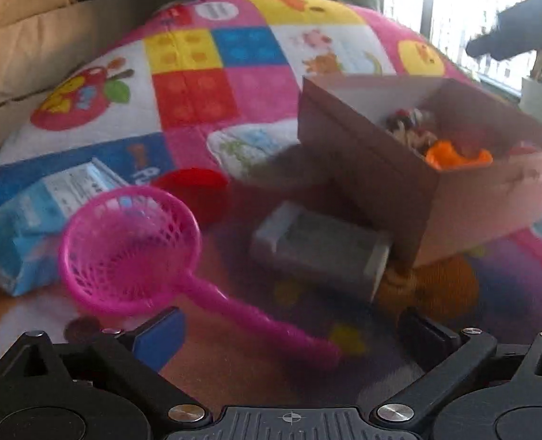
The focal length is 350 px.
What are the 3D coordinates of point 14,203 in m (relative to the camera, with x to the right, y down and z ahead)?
(-0.169, -0.011, 0.188)

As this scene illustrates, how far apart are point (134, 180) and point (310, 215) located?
0.16 meters

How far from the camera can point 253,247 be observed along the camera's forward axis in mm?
204

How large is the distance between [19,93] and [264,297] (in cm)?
118.7

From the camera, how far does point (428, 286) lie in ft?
0.63

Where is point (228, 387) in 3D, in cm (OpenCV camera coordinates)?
(-2.0, 7.5, 14.6)

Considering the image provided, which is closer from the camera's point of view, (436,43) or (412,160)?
(412,160)

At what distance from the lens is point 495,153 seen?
287 millimetres

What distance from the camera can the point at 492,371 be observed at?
7.3cm

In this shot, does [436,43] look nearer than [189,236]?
No

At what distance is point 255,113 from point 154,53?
16.7cm

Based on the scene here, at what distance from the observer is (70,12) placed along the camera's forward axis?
2.834 feet

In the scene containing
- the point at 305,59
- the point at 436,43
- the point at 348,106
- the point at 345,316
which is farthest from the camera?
the point at 436,43

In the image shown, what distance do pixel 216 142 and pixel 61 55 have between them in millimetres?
949

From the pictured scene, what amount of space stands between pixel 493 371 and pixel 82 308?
0.20m

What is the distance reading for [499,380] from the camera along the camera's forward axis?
0.234 ft

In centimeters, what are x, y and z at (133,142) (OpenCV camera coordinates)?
(-14.8, -8.3, 35.4)

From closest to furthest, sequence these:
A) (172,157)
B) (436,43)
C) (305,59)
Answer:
(172,157) < (305,59) < (436,43)

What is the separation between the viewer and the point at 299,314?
0.18 metres

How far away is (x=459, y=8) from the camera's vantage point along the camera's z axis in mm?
2035

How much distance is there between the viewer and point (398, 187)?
20.1cm

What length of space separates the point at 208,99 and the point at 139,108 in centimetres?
8.4

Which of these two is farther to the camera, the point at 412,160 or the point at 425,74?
the point at 425,74
